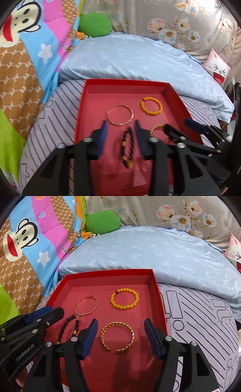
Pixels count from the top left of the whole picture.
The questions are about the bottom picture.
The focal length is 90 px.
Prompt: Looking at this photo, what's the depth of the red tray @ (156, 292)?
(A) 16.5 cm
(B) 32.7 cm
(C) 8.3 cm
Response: (A)

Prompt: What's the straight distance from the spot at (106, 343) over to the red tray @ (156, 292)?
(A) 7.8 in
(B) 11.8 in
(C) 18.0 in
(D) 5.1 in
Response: (D)

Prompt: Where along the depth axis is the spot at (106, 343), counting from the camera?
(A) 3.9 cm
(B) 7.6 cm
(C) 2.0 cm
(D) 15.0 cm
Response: (D)

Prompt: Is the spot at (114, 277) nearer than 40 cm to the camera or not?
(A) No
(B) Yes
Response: (B)

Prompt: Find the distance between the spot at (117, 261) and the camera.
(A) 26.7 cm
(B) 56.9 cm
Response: (A)

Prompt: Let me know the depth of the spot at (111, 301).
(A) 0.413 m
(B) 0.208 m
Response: (B)

